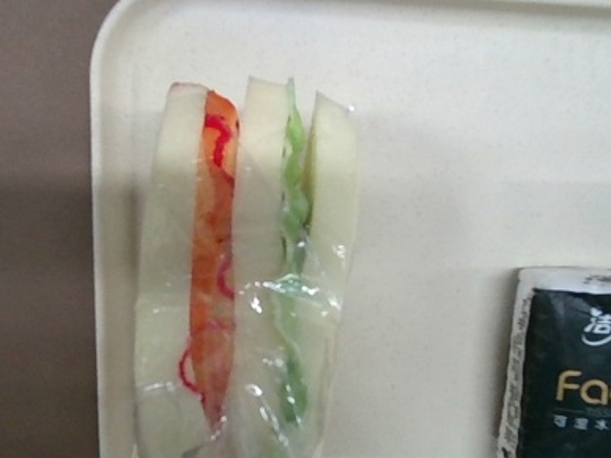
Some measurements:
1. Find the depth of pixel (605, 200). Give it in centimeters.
21.5
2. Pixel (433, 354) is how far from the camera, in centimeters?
22.6
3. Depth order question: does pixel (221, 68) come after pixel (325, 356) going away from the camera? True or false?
true
